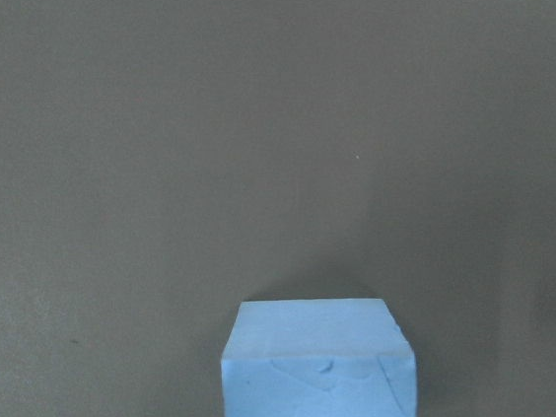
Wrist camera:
> Distance from camera to the surface at <472, 149>: does it exceed 6 in?
yep
> What depth would a depth sensor at the camera report for the surface at <275, 243>?
7.9 in
> Please report the distance between the lens and the surface at <117, 307>.
8.1 in
> How far is the surface at <236, 329> from me, looking through this camera?
6.6 in
